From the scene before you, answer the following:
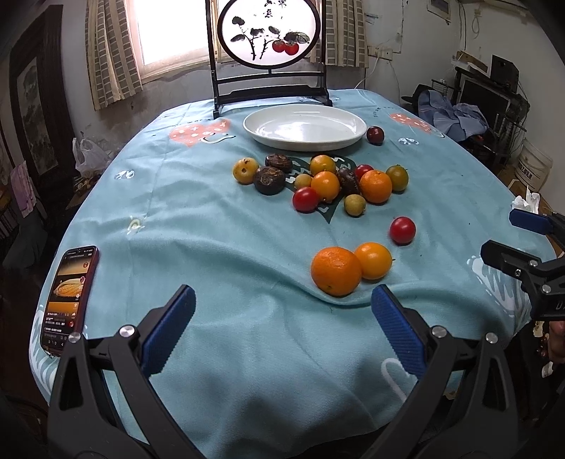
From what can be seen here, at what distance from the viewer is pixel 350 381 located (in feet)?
0.37

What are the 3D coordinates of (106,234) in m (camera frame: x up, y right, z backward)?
(-0.016, -0.258, -0.241)

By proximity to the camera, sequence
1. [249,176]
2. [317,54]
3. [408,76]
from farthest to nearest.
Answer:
[408,76], [317,54], [249,176]

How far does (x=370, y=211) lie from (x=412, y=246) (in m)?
0.07

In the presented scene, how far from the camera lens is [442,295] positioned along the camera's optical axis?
0.481 feet

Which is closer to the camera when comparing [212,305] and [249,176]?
[212,305]

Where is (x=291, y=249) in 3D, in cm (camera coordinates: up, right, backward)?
(-2.7, 0.9, -22.1)

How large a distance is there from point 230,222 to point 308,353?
171mm

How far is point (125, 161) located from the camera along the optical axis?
0.38 m

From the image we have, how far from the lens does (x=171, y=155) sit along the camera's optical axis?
38.5cm

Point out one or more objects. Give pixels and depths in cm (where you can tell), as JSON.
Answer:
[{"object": "yellow-orange fruit", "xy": [373, 260], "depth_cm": 18.0}, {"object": "dark plum", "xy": [375, 135], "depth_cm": 39.1}, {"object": "white plate", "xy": [268, 136]}, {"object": "red tomato", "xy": [403, 230], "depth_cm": 20.9}, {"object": "light blue tablecloth", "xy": [211, 230], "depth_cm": 24.5}, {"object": "phone", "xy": [69, 296]}]

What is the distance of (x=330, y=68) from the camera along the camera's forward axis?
3.424 ft

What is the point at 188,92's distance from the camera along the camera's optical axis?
1018 millimetres

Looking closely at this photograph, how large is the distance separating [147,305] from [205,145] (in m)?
0.34

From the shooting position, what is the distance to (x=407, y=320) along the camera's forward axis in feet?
0.23

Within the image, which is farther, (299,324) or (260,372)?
(299,324)

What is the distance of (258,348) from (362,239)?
15.7cm

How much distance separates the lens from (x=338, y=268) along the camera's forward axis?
16.3 centimetres
